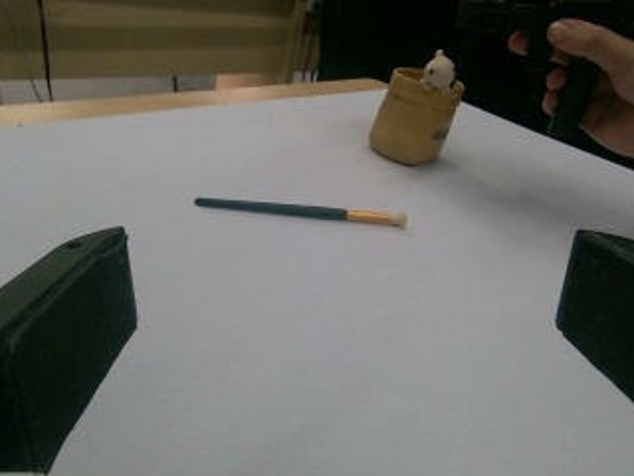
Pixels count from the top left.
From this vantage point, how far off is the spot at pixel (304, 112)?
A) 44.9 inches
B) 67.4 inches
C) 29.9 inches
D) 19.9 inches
D)
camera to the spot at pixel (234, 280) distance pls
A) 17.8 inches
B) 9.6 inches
B)
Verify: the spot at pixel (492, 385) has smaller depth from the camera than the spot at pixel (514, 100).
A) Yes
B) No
A)
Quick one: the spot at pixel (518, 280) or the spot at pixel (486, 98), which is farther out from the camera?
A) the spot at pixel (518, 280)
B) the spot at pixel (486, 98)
B)
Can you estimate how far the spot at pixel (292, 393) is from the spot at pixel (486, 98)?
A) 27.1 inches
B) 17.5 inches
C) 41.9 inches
C)
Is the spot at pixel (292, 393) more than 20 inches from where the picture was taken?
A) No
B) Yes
A)
